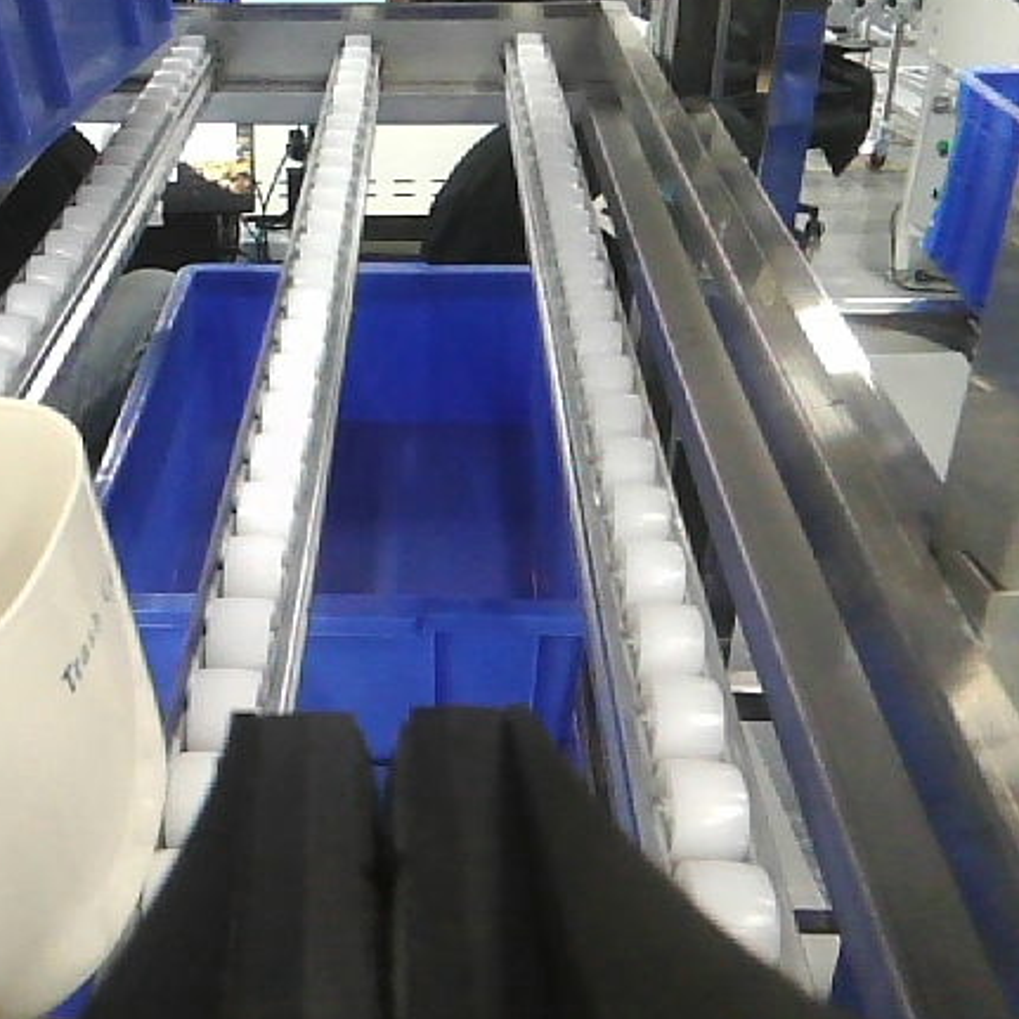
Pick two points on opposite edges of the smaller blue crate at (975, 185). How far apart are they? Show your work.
Actual size ~ 17.1 cm
Edges: (953, 280), (1003, 68)
Apparent size = sqrt((1003 - 953)**2 + (280 - 68)**2) = 218 px
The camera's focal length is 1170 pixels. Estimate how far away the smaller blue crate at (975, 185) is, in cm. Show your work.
Depth = focal length * actual size / apparent size = 1170 * 17.1 / 218 = 91.8 cm
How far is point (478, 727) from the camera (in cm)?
10.8
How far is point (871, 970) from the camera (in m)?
0.29
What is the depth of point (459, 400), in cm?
108.0
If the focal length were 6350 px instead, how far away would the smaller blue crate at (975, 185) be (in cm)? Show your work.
Depth = focal length * actual size / apparent size = 6350 * 17.1 / 218 = 498.1 cm
